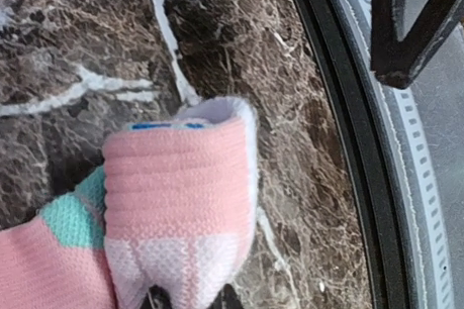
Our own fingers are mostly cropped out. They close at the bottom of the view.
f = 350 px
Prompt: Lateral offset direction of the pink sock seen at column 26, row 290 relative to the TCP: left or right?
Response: Left.

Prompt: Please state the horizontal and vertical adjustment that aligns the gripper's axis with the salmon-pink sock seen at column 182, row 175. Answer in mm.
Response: The gripper should go 3 mm left and 39 mm up.

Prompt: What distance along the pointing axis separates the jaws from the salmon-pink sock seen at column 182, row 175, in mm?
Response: The salmon-pink sock seen at column 182, row 175: 9 mm.

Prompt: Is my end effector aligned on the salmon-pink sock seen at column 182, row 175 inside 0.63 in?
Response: Nope

